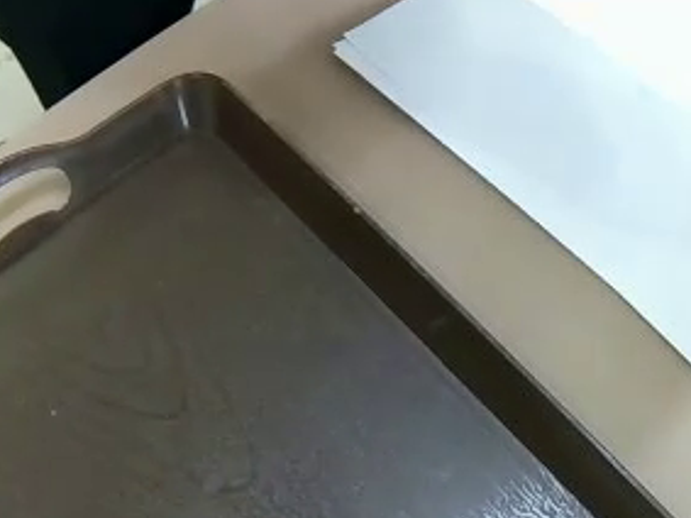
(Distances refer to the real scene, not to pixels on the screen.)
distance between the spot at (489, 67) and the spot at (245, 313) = 8.5 inches.
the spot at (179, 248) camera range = 18.4 inches.
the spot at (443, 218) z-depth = 18.8 inches.
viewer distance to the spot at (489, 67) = 20.8 inches.
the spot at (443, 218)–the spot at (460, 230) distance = 0.5 inches.
